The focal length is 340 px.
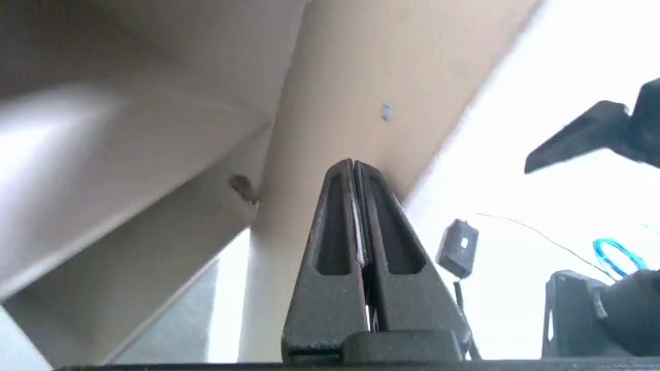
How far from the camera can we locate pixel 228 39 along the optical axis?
52.8 centimetres

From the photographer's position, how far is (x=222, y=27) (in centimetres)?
51.9

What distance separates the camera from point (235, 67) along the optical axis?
549 millimetres

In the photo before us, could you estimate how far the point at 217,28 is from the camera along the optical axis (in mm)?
524

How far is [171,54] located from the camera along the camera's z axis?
58.8cm
